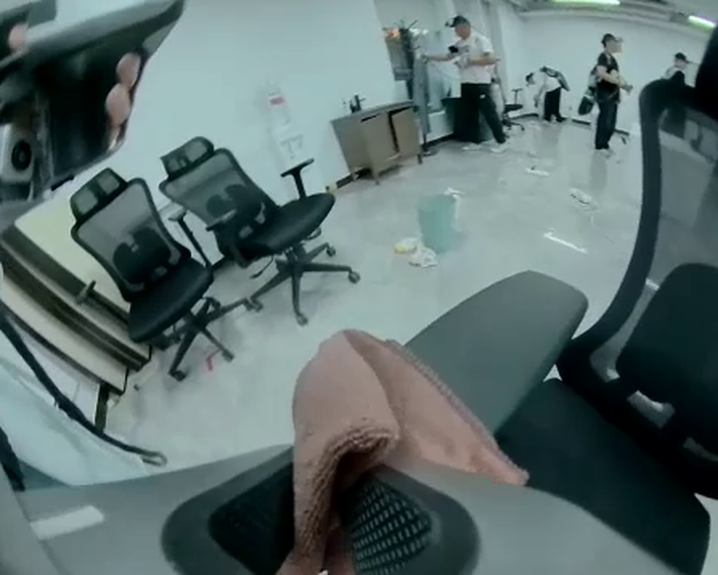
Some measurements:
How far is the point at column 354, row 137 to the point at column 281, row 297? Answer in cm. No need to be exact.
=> They're about 200 cm apart.
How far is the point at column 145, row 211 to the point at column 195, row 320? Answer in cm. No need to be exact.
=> They're about 73 cm apart.
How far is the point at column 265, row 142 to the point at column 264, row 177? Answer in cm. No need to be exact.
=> They're about 36 cm apart.
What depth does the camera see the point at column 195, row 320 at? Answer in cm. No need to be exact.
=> Around 124 cm.
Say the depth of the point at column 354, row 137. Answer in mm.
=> It's 2478 mm away.
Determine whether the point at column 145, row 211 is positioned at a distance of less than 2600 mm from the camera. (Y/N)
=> Y
